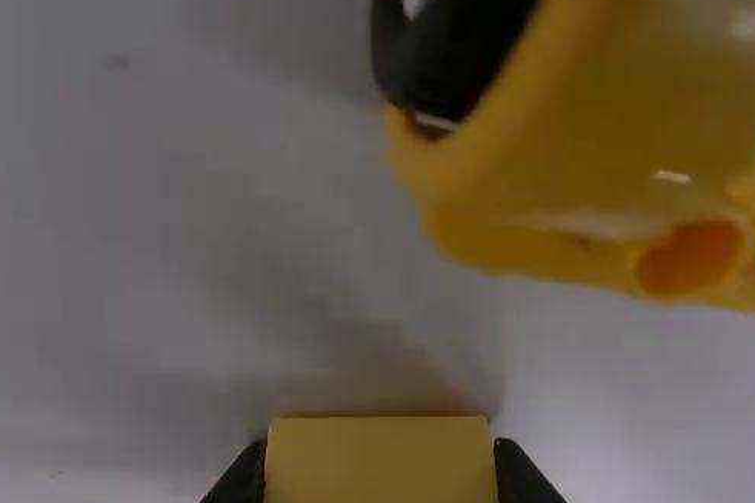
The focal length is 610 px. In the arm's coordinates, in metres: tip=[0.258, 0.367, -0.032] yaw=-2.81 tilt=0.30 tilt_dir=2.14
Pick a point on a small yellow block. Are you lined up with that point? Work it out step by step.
Small yellow block: at (379, 480)
Spot straight below the gripper: (384, 475)
Error right in the picture ≈ 0.000 m
Error up in the picture ≈ 0.014 m
Picture right, in the arm's axes = (cos(yaw), sin(yaw)) = (cos(-2.81), sin(-2.81)) = (-0.946, -0.326)
Picture up, in the arm's axes = (-sin(yaw), cos(yaw)) = (0.326, -0.946)
Move = error right × picture right + error up × picture up = 0.000 × (-0.946, -0.326) + 0.014 × (0.326, -0.946) = (0.005, -0.013) m
Target = tip + move = (0.258, 0.367) + (0.005, -0.013) = (0.263, 0.354) m
Length of the move = √(0.005² + (-0.013)²) = 0.014 m
Lined up (within 0.02 m)? 0.014 < 0.02, so yes
